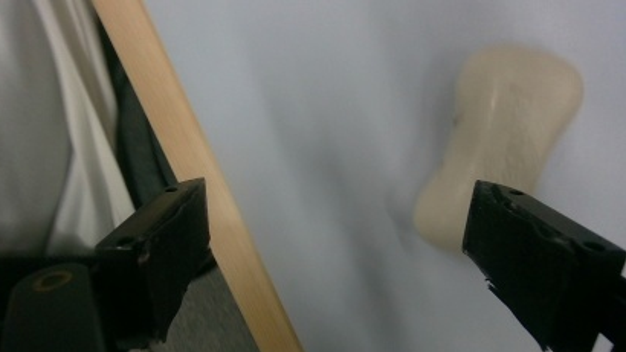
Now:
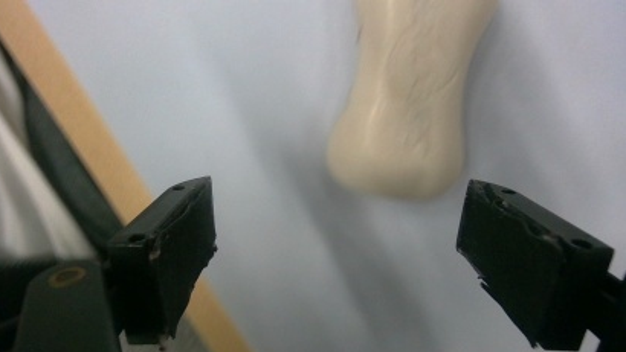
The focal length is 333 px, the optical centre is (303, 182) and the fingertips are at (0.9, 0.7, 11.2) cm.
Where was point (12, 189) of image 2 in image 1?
[94, 186]
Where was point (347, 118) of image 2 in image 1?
[436, 186]
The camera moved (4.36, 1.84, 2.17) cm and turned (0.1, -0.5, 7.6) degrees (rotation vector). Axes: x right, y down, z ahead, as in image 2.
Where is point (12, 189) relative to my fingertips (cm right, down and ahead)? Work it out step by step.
In image 1: (94, 186)
Lens distortion: small
Corrected for the turn = (94, 186) rotated by (-0.1, 0.5, -7.6) degrees = (100, 214)
Shift in x = 100 − 12 = 88 px
Pixels from centre = 100 − 303 = -203 px
Depth = (focal length × move right − pixels from centre × move ahead) / shift = (333 × 4.36 − (-203) × 2.17) / 88 = (1451.88 − (-440.51)) / 88 = 1892.39 / 88 = 21.5 cm
Right of the camera ≈ -19.0 cm
Down from the camera ≈ 0.5 cm
From the fingertips = (right, down, depth) − fingertips = (-19.0, 0.5, 21.5) − (0.9, 0.7, 11.2) = (-19.9, -0.2, 10.3) cm
Is that point where the fingertips would close? no
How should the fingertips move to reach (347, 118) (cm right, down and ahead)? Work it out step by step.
In image 1: (436, 186)
Lens distortion: small
Corrected for the turn = (436, 186) rotated by (-0.1, 0.5, -7.6) degrees = (439, 169)
Shift in x = 439 − 347 = 92 px
Pixels from centre = 439 − 303 = 136 px
Depth = (focal length × move right − pixels from centre × move ahead) / shift = (333 × 4.36 − 136 × 2.17) / 92 = (1451.88 − 295.12) / 92 = 1156.76 / 92 = 12.6 cm
Right of the camera = (x − centre x) × depth / focal length = (347 − 303) × 12.6 / 333 = 1.7 cm
Down from the camera = (y − centre y) × depth / focal length = (118 − 182) × 12.6 / 333 = -2.4 cm
From the fingertips = (right, down, depth) − fingertips = (1.7, -2.4, 12.6) − (0.9, 0.7, 11.2) = (0.8, -3.1, 1.4) cm
Is that point where the fingertips would close? no
